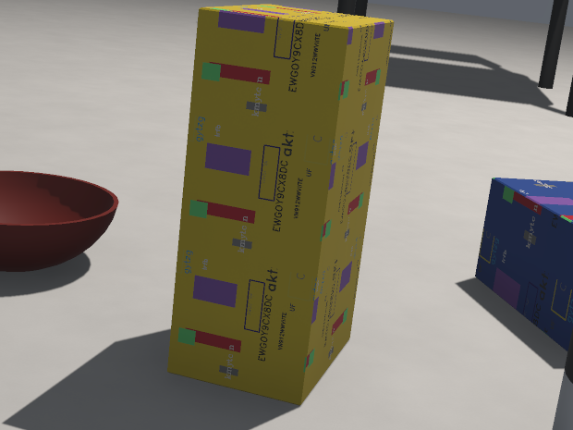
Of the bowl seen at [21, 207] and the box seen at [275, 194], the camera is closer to the box.
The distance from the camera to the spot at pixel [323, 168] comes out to 0.425 metres.
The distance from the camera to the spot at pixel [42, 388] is 0.441 metres.
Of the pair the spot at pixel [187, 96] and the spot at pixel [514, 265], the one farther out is the spot at pixel [187, 96].
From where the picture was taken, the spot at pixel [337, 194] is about 0.446 metres away.
